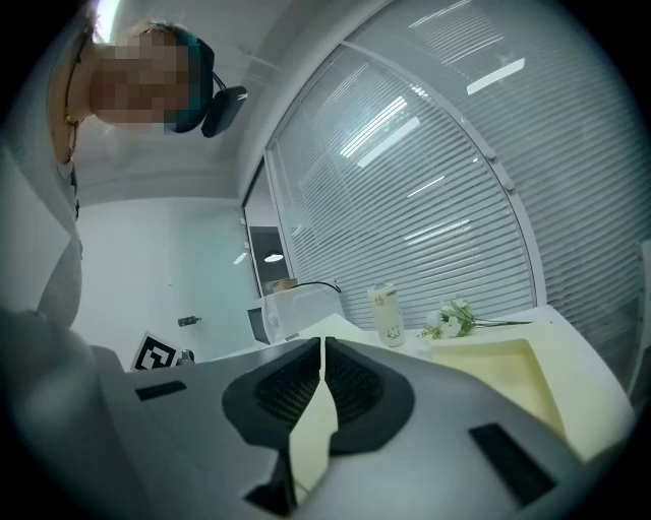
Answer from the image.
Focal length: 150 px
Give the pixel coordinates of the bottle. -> 385,315
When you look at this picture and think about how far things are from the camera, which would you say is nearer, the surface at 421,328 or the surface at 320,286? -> the surface at 421,328
